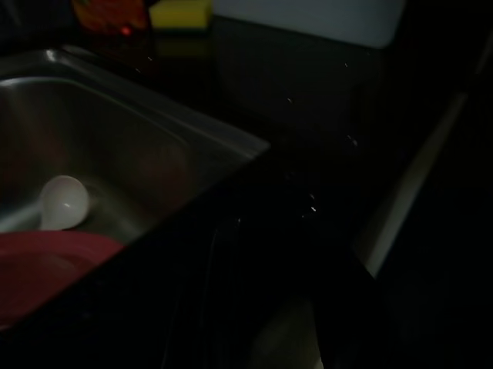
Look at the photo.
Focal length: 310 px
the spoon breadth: 7.3 cm
